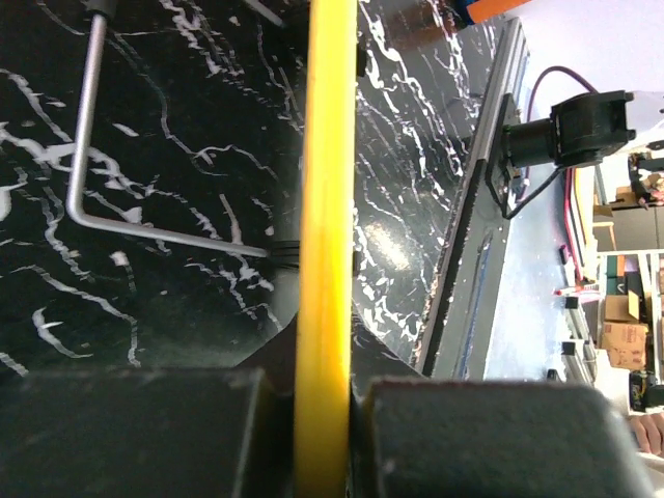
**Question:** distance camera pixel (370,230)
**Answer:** 33.2 centimetres

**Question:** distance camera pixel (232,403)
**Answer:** 4.2 centimetres

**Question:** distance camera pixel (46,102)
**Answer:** 16.2 centimetres

